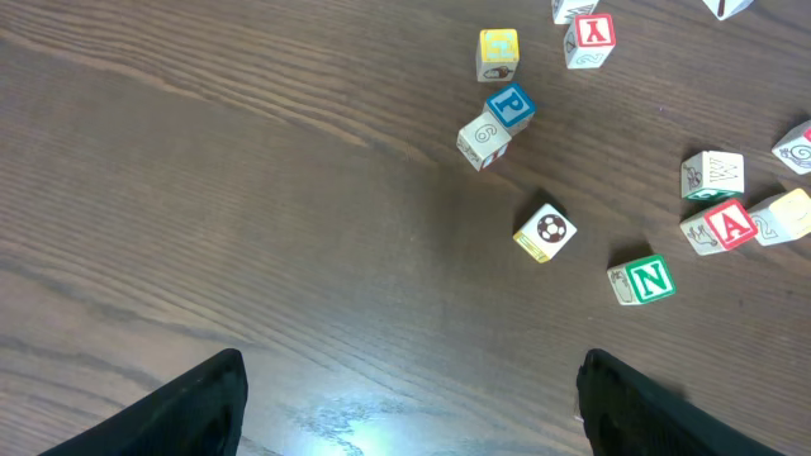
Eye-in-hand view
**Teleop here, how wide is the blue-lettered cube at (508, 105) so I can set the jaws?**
3.4 centimetres.

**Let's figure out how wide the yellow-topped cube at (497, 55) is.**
3.4 centimetres.

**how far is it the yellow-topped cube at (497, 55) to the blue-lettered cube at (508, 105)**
4.6 centimetres.

